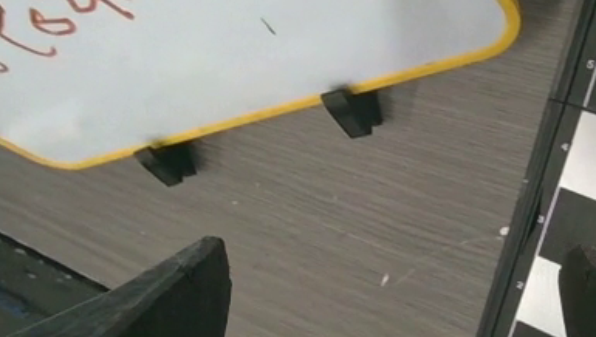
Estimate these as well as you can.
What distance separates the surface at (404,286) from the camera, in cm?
36.9 cm
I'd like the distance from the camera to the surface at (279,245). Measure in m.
0.417 m
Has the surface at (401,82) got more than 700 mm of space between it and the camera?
no
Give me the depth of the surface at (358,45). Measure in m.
0.299 m
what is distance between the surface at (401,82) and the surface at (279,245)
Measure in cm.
13.4 cm
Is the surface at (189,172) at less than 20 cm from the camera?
no
